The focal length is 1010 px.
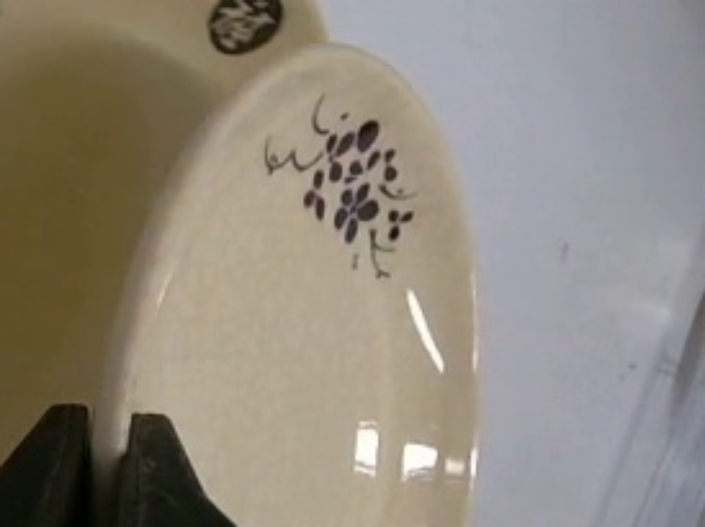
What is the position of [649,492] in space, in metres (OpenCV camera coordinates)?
(0.235, 0.187, 0.870)

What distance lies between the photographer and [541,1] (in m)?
0.382

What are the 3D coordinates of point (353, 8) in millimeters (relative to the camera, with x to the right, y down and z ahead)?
(-1, -67, 276)

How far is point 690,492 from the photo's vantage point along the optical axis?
949 mm

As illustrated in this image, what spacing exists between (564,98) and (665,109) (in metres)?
0.153

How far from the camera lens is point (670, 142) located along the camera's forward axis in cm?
59.1

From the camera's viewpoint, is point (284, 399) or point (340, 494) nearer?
point (284, 399)

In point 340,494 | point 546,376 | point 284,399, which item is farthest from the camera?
point 546,376

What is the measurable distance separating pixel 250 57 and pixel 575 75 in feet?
0.785

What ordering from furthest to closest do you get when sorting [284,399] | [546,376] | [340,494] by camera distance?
[546,376] > [340,494] > [284,399]

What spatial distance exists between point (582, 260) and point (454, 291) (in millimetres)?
293

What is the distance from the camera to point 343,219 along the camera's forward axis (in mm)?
210

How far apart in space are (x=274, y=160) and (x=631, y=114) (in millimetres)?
364

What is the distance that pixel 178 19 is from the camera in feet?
0.668

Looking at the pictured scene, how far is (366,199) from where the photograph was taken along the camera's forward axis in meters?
0.213

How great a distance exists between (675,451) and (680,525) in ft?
0.379

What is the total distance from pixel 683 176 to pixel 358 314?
46.6 cm

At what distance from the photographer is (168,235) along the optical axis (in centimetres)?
13.9

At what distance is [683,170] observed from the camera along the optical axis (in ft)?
2.100

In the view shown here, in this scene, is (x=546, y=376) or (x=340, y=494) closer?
(x=340, y=494)

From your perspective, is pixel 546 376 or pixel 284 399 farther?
pixel 546 376

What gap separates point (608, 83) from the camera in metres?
0.475

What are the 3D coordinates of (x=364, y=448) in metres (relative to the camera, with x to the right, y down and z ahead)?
(0.002, 0.041, 0.228)
